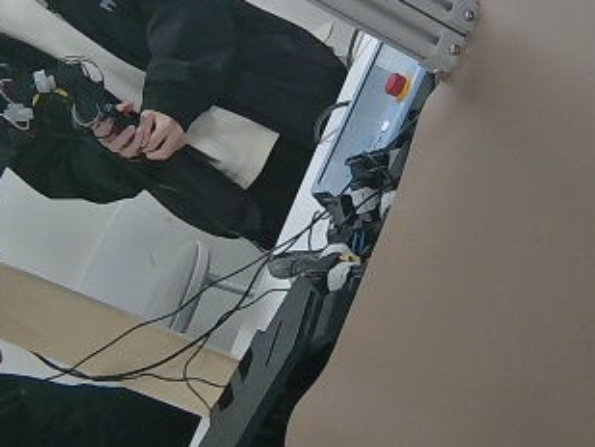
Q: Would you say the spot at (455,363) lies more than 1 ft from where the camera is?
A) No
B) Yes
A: B
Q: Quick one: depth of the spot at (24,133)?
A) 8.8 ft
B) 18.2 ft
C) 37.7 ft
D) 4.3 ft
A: D
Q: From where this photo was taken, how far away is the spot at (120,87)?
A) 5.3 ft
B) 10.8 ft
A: A
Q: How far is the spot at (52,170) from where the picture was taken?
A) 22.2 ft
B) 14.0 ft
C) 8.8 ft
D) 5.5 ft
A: D
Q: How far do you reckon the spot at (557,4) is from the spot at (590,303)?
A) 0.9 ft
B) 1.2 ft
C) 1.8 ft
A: A
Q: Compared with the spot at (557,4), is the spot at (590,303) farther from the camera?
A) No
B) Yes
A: A
